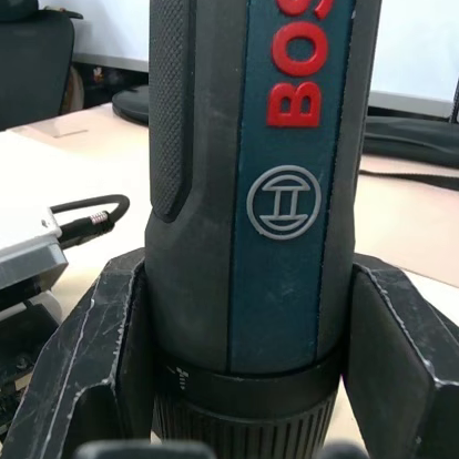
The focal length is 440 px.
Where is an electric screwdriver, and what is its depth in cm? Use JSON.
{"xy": [263, 42], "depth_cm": 5.9}
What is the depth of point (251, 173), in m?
0.063
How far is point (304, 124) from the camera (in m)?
0.063
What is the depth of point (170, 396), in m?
0.078
